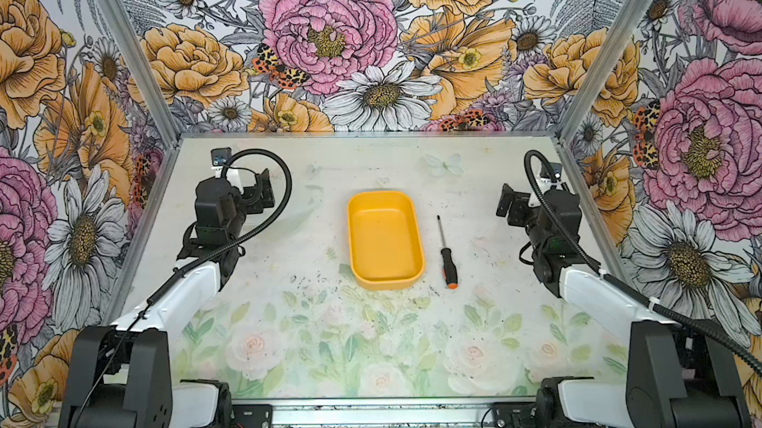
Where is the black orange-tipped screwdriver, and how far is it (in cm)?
(451, 276), 92.4 cm
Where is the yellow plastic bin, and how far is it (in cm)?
(386, 251), 97.8 cm
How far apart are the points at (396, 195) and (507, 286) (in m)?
0.327
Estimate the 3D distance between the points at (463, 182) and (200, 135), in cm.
80.2
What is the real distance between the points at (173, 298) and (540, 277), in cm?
55.8
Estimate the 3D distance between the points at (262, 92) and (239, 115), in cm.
11.7
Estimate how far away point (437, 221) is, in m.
1.046
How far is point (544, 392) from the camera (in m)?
0.683
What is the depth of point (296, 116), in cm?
123.7
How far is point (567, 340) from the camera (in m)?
0.859
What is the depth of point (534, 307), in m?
0.906
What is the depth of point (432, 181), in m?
1.123
